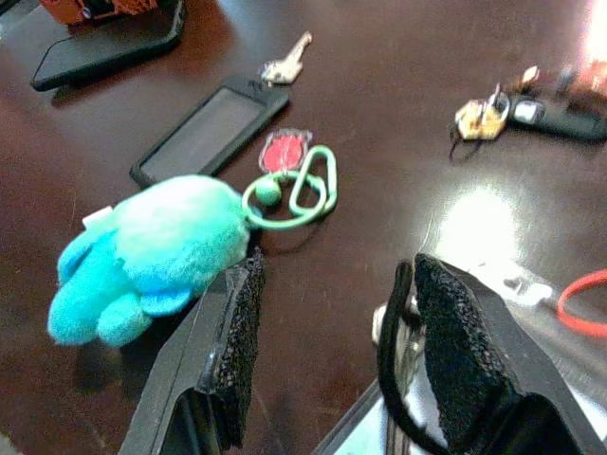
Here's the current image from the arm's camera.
Question: Please state how far the silver key near (279,71) has to travel left/right, up/down and forward/back, in directions relative to the camera, to get to the red strap near (595,329).
[A] 0.120 m to the right, then 0.169 m down, then 0.206 m back [B] 0.120 m to the left, then 0.169 m up, then 0.206 m back [C] 0.120 m to the left, then 0.169 m down, then 0.206 m back [D] 0.120 m to the right, then 0.169 m up, then 0.206 m back
Answer: [A] 0.120 m to the right, then 0.169 m down, then 0.206 m back

Question: To get the plush toy near (150,256) over to the silver key near (279,71), would it have to go right or left in the image?
[A] left [B] right
Answer: [B] right

Question: To bring the silver key near (279,71) over to the plush toy near (150,256), does the robot need to move it down or up in the image?
[A] down [B] up
Answer: [A] down

Question: The plush toy near (150,256) is the goal; which way does the silver key near (279,71) move relative to the camera: farther or closer?
[A] farther [B] closer
Answer: [B] closer

Question: Is the plush toy near (150,256) wider than 0.04 m across?
[A] Yes [B] No
Answer: [A] Yes

